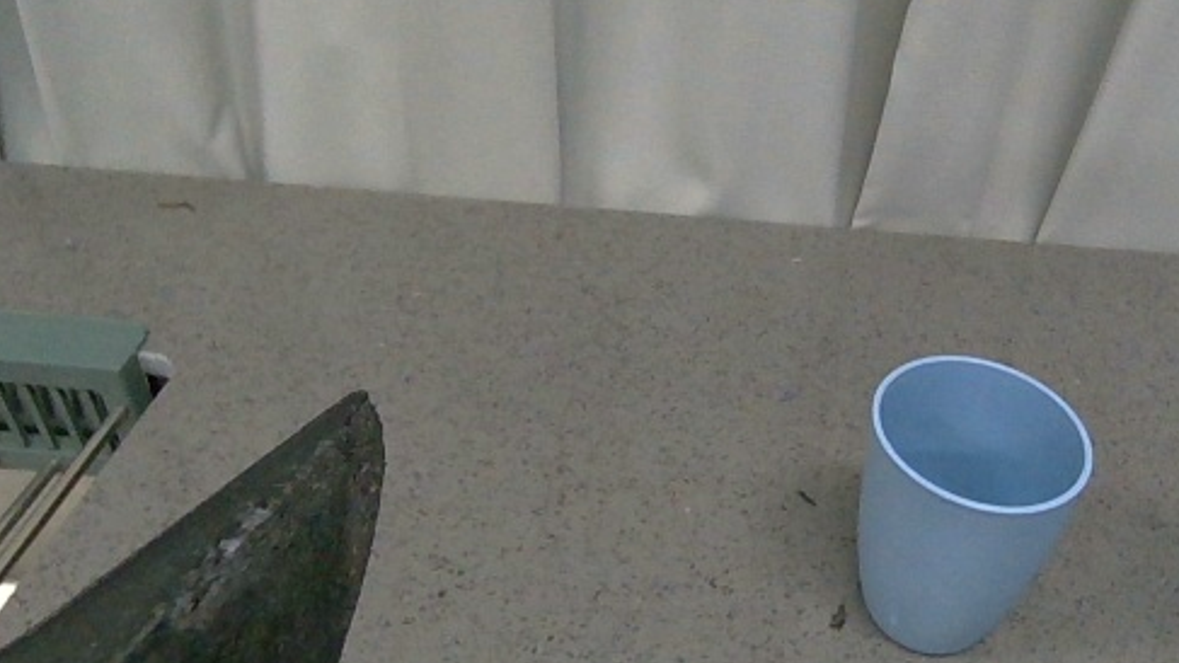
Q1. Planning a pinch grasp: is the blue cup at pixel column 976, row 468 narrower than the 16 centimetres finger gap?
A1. Yes.

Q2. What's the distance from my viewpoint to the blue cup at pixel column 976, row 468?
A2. 40.0 centimetres.

